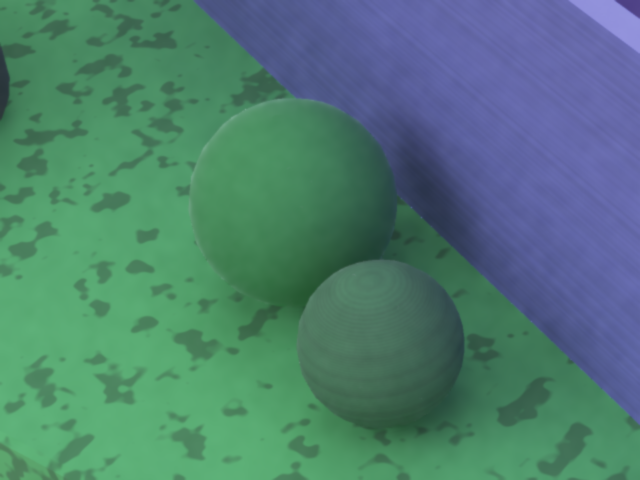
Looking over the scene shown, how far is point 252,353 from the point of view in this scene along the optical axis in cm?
62.8

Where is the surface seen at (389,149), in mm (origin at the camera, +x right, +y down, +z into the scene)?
(20, -26, 664)

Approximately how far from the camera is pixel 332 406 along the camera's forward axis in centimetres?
58.2

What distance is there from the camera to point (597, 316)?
1.904 feet

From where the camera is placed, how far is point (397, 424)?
58.4 centimetres

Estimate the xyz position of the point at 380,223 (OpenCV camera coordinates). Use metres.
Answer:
(0.016, -0.004, 0.616)

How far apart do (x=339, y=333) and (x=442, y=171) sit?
0.263 feet

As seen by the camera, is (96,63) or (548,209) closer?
(548,209)

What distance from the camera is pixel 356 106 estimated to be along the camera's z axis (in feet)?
2.211

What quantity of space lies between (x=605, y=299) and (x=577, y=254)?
0.044 ft

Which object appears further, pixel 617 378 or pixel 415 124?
pixel 415 124

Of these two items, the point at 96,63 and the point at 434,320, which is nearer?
the point at 434,320

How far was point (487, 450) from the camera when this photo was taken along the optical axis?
0.585m

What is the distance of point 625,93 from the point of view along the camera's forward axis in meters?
0.516

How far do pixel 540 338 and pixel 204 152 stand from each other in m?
0.103

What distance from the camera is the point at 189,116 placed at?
0.720 meters

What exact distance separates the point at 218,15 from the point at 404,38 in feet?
0.485
